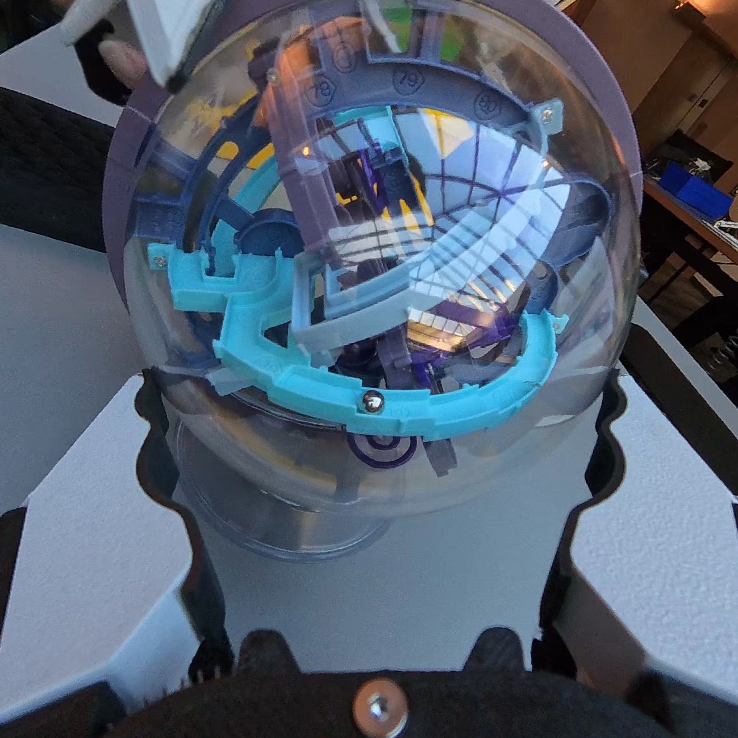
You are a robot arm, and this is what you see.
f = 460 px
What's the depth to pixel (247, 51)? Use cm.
Its depth is about 10.2 cm.
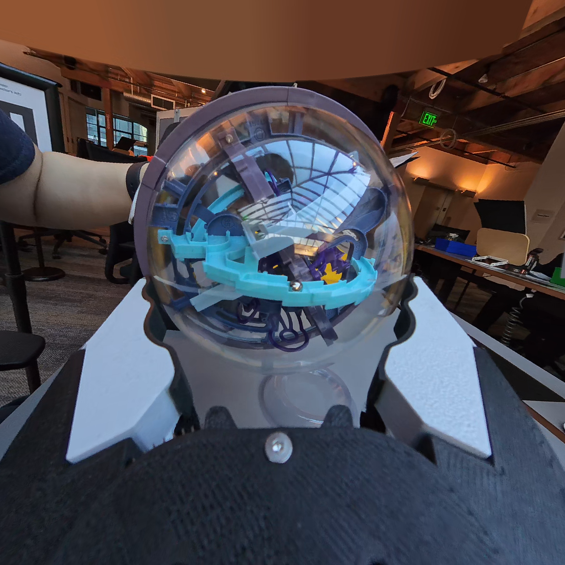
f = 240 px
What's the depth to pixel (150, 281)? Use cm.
Its depth is about 11.4 cm.
